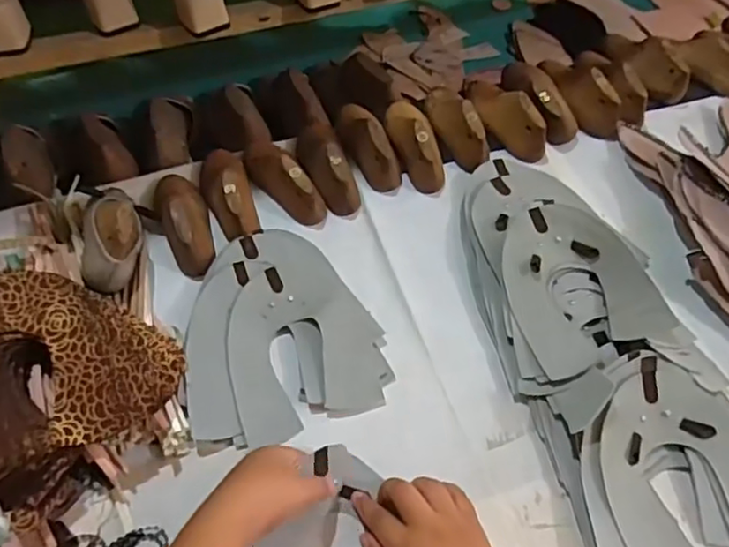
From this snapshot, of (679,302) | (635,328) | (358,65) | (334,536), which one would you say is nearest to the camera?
(334,536)

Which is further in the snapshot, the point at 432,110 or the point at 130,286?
the point at 432,110

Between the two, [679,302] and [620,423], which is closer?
[620,423]

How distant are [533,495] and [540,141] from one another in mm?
391

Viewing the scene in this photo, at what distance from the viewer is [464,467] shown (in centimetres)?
51.7

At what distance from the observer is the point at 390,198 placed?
0.695 meters

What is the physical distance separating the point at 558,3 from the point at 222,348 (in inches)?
36.05

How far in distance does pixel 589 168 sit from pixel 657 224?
0.105m

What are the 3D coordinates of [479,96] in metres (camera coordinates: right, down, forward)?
(0.140, -0.215, 0.747)

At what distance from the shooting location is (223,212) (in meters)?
0.655

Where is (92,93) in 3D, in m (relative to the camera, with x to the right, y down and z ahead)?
(-0.472, -0.311, 1.068)

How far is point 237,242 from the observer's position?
634 millimetres

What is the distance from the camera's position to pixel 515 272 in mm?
586

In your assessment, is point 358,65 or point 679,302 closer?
point 679,302

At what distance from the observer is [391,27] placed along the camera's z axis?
111.0 cm

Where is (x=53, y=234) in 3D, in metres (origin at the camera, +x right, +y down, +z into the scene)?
(-0.325, -0.041, 0.642)

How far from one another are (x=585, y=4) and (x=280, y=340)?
892 mm

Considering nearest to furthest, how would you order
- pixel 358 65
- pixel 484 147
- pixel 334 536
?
pixel 334 536, pixel 484 147, pixel 358 65

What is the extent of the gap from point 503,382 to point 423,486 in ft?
0.446

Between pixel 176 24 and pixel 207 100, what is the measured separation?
0.588ft

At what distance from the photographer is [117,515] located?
1.642 ft

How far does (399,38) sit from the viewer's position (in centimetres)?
108.1

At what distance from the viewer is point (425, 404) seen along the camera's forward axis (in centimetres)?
55.1
